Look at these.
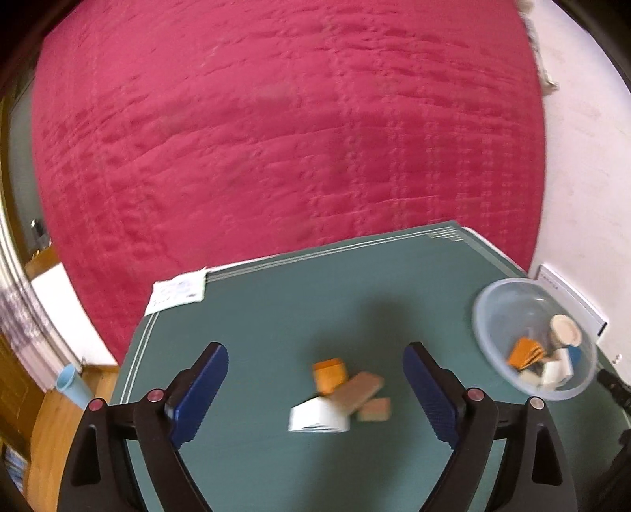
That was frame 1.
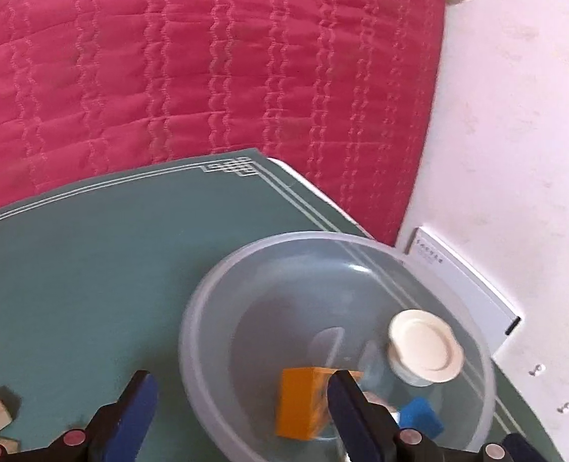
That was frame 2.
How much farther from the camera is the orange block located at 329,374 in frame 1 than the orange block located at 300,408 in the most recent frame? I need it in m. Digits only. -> 0.095
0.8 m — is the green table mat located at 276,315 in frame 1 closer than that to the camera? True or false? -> true
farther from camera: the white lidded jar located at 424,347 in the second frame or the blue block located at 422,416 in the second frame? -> white lidded jar
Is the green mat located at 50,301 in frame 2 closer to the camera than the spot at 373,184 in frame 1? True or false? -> true
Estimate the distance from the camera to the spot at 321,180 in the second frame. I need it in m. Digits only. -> 0.661
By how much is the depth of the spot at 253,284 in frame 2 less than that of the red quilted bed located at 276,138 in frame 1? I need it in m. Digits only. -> 0.191
